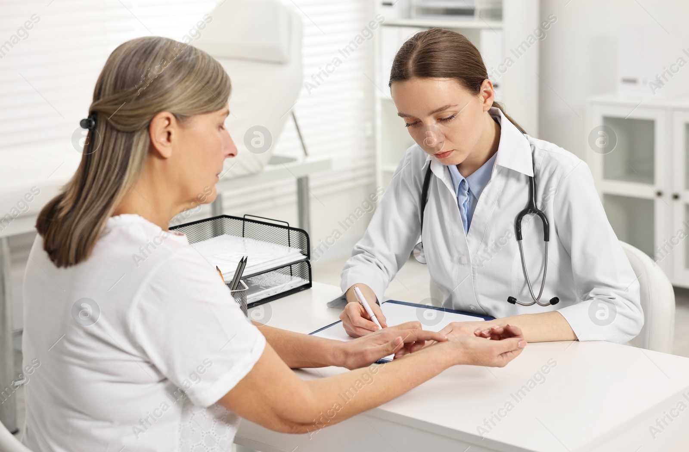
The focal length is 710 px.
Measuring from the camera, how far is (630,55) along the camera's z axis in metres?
3.45

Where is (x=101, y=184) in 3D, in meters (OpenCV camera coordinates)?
(-0.33, -0.06, 0.98)

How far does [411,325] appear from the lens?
1265mm

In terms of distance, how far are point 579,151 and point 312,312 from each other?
2.72 m

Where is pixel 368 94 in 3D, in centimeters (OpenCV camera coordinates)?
(15, -82, 445)

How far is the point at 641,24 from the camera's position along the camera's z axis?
3480 millimetres

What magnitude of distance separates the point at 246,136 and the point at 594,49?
204 cm

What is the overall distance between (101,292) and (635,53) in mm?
3170

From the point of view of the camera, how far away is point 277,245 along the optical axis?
69.6 inches

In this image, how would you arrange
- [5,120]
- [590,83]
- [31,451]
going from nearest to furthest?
1. [31,451]
2. [5,120]
3. [590,83]

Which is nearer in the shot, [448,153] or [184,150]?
[184,150]

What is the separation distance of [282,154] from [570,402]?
304 cm

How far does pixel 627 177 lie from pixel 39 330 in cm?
313

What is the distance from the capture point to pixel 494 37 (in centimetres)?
373

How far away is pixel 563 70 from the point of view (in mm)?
3900

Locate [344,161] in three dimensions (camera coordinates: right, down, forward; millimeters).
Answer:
(1, -394, 4348)

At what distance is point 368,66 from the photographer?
4.43m

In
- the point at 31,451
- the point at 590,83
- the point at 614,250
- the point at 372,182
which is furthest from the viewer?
the point at 372,182

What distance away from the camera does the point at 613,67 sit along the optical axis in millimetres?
3703

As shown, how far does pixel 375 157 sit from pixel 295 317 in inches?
115

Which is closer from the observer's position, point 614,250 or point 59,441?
point 59,441

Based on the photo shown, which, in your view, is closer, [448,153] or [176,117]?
[176,117]

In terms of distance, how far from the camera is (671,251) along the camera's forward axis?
10.8 feet
